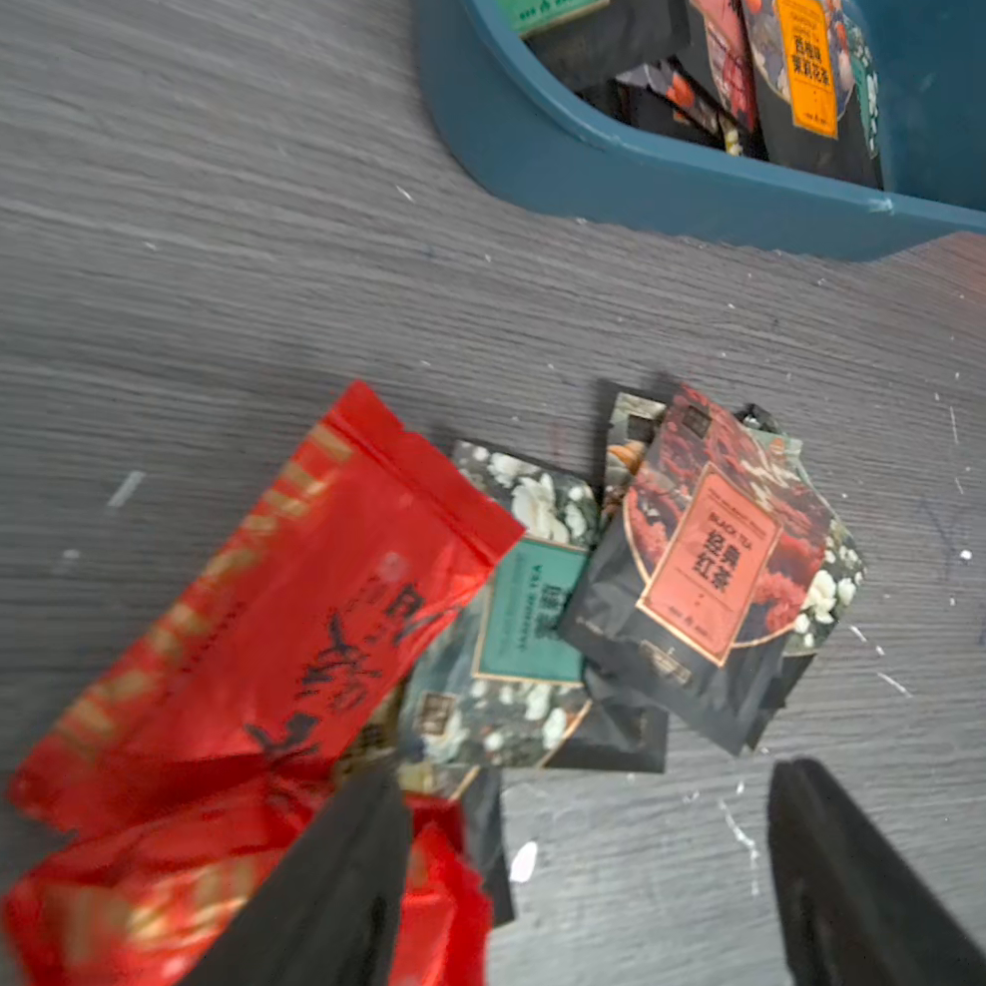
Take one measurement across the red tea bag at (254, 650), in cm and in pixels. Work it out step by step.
Actual span ≈ 4.8 cm
Opposite edges: (185, 590), (354, 737)
Span in pixels = √((354 - 185)² + (737 - 590)²) = 224 px
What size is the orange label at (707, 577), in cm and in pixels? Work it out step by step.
Actual span ≈ 4.9 cm
Opposite edges: (678, 636), (748, 498)
Span in pixels = √((748 - 678)² + (636 - 498)²) = 155 px
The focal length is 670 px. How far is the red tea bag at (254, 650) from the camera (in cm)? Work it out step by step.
Distance = focal length · actual span / span in pixels = 670 · 4.8 / 224 = 14.4 cm
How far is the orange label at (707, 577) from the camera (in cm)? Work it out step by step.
Distance = focal length · actual span / span in pixels = 670 · 4.9 / 155 = 21.2 cm
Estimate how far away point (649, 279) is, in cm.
24.2
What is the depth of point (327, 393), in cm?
18.2
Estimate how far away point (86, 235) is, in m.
0.161
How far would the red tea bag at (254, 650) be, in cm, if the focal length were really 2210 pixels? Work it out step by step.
Distance = focal length · actual span / span in pixels = 2210 · 4.8 / 224 = 47.4 cm
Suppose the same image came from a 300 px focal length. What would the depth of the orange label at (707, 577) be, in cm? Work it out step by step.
Distance = focal length · actual span / span in pixels = 300 · 4.9 / 155 = 9.5 cm
